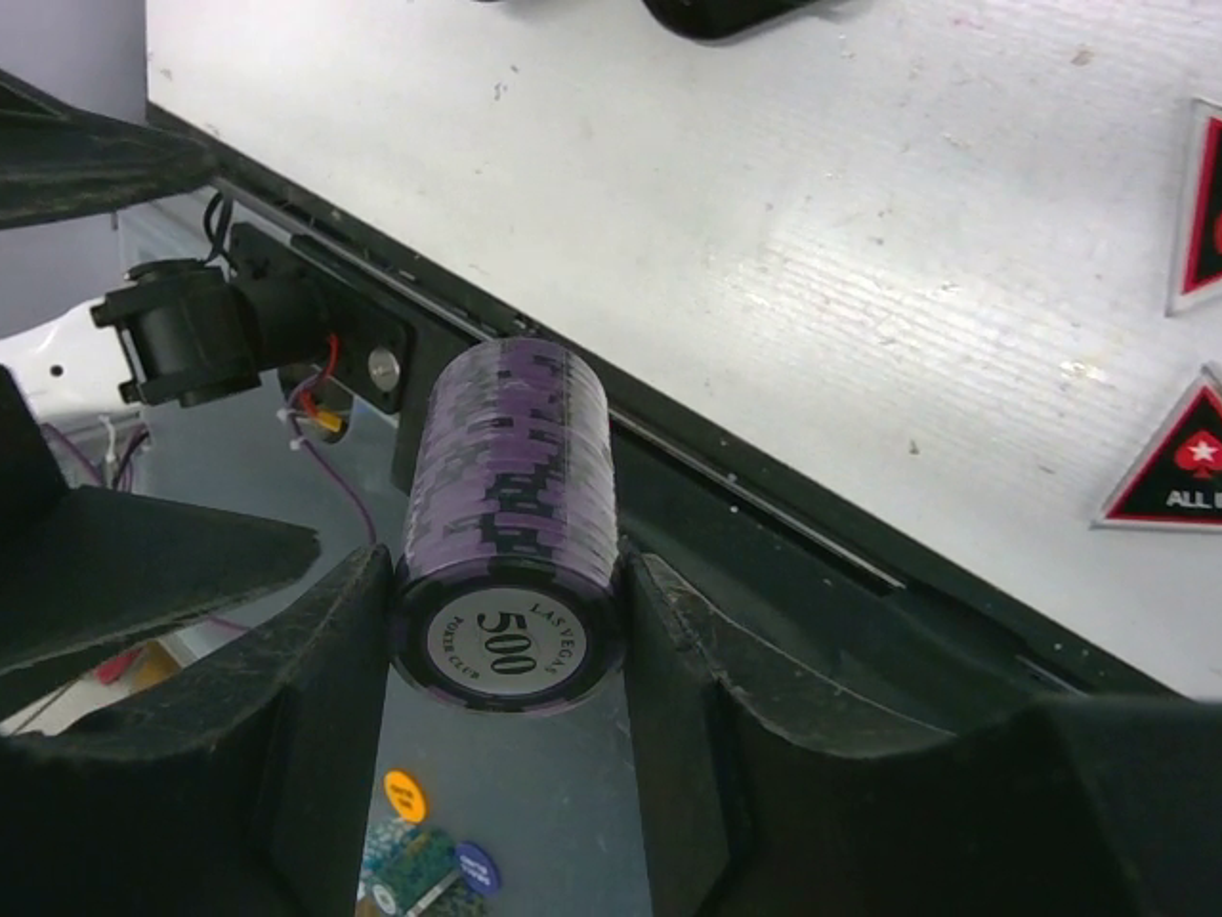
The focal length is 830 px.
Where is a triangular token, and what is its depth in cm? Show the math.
Pixel: (1205, 482)
Edge pixels: (1214, 529), (1221, 384)
Span in pixels = √((1221 − 1214)² + (529 − 384)²) = 145 px
Physical span ≈ 5.3 cm
Distance from the camera = focal length × physical span ÷ span in pixels = 830 × 5.3 ÷ 145 = 30.3 cm
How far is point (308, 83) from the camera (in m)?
0.543
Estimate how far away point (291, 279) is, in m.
0.574
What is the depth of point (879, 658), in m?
0.400
